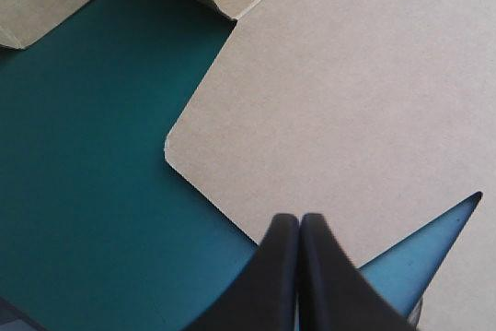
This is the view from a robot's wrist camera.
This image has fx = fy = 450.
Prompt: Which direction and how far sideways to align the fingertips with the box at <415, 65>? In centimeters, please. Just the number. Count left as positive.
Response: -7.4

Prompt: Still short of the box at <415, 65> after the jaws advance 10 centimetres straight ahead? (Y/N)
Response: Y.

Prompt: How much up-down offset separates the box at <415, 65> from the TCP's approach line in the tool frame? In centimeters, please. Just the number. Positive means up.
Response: 0.8

